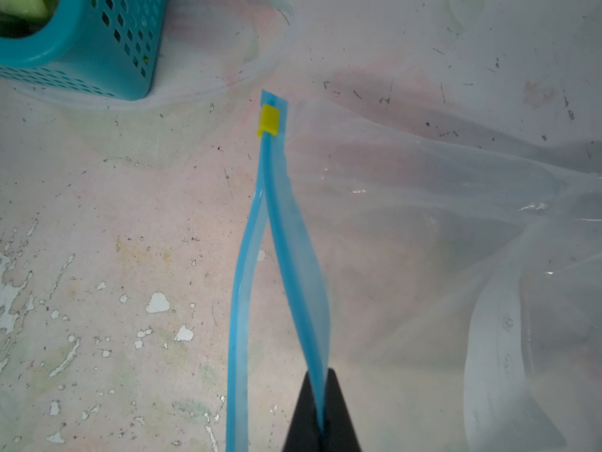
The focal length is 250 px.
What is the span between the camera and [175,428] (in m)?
0.228

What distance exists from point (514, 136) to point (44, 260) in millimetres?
446

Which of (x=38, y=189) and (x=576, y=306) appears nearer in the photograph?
(x=576, y=306)

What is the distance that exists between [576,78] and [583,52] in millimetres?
25

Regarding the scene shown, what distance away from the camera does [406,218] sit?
0.748ft

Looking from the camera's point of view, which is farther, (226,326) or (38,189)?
(38,189)

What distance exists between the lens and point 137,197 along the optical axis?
247 mm

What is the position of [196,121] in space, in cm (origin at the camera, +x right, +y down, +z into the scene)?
(-9.6, -9.1, 24.8)

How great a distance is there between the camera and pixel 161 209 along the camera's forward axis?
244mm

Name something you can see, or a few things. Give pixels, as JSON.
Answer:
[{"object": "clear zip-top bag", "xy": [458, 234]}, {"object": "zipper", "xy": [298, 255]}, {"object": "yellow slider", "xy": [268, 121]}]

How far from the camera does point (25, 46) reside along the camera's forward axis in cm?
14.2

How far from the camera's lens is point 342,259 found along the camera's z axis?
228 millimetres

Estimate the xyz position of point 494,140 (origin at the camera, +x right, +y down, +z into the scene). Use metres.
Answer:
(0.180, -0.074, 0.227)

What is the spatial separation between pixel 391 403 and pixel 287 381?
0.094 meters

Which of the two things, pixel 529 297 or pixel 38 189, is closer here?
pixel 529 297

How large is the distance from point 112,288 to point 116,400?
9.3cm

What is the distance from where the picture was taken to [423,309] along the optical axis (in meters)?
0.220

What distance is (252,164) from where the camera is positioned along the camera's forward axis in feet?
0.791
